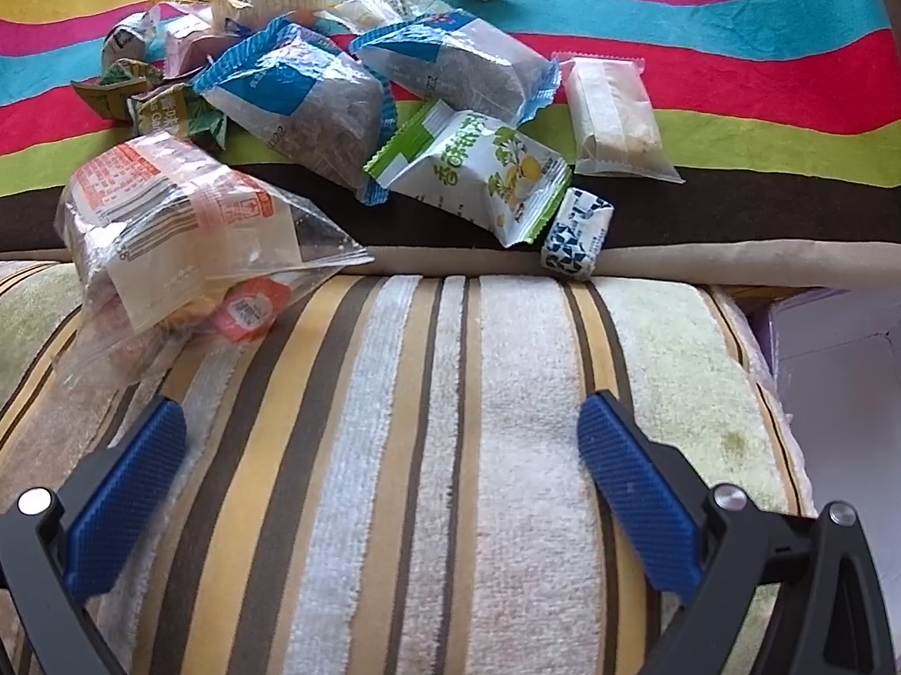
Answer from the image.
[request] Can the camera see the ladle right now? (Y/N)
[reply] N
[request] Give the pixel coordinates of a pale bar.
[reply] (611, 119)
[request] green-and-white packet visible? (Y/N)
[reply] Y
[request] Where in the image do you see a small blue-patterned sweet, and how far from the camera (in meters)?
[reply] (577, 230), 0.17 m
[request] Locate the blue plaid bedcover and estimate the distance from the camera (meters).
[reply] I don't see the blue plaid bedcover anywhere in the frame.
